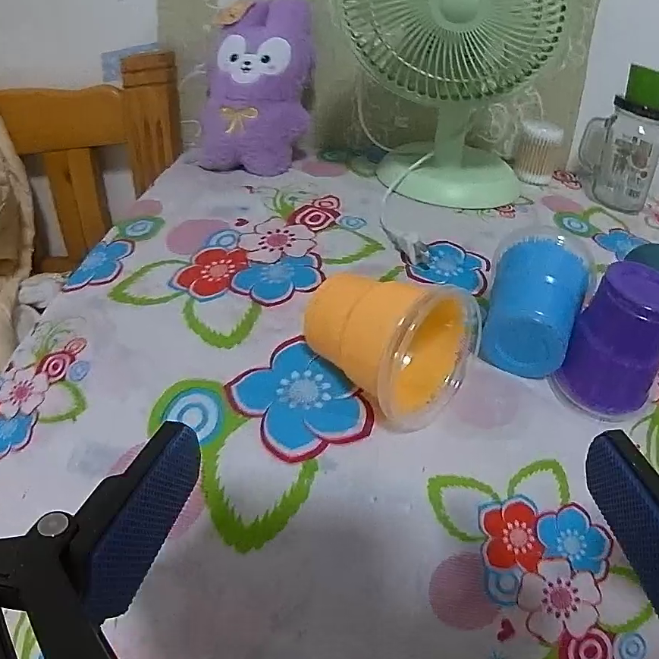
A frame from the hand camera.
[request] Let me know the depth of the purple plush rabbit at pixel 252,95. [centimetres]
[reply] 47.8 centimetres
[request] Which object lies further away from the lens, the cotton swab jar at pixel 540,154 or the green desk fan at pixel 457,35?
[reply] the cotton swab jar
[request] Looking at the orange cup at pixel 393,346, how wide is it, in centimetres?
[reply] 9.4 centimetres
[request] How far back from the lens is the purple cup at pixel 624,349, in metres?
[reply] 0.238 metres
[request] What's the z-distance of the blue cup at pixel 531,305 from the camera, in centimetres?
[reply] 26.5 centimetres
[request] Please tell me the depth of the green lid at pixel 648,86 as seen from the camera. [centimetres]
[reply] 45.8 centimetres
